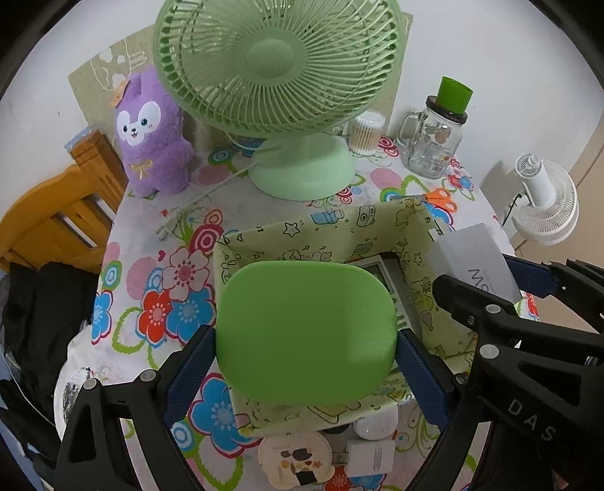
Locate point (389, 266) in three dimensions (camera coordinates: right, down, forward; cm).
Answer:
(9.8, 0.3, 25.7)

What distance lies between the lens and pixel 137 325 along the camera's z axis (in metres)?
0.23

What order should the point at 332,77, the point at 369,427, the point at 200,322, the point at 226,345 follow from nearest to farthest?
the point at 226,345
the point at 332,77
the point at 369,427
the point at 200,322

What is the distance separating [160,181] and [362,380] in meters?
0.38

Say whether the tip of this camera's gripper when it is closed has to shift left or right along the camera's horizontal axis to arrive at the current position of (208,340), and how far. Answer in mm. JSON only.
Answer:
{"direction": "left", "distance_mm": 45}

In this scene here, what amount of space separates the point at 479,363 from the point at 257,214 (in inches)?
11.83

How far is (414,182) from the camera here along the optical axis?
1.141ft

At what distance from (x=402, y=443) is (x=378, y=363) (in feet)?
0.59

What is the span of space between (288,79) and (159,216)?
0.29 metres

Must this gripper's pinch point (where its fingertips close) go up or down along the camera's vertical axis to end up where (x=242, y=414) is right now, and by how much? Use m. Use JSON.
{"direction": "down", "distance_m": 0.060}

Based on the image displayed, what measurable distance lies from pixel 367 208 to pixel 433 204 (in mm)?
212

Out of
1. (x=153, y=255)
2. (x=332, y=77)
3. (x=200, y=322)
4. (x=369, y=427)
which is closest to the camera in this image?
(x=332, y=77)

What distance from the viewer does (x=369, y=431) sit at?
174 mm

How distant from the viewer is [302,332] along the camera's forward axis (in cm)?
10.3

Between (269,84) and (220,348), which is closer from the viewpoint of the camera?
(220,348)

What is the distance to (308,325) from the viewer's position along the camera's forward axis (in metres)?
0.10

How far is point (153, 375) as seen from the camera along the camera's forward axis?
0.218ft

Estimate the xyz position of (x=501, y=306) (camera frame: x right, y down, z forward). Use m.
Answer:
(0.083, 0.018, 0.070)

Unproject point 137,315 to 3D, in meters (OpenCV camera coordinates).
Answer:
(-0.217, 0.067, 0.239)

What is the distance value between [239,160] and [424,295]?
0.35m

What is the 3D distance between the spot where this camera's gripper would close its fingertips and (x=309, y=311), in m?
0.03

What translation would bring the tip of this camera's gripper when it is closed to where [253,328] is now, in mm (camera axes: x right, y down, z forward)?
(-24, -4, -26)

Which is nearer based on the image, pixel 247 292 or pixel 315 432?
pixel 247 292

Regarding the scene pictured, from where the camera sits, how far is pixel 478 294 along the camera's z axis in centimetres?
8.3

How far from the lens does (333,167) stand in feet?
1.08

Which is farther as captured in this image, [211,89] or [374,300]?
[211,89]

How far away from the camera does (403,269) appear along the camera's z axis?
24.4 centimetres
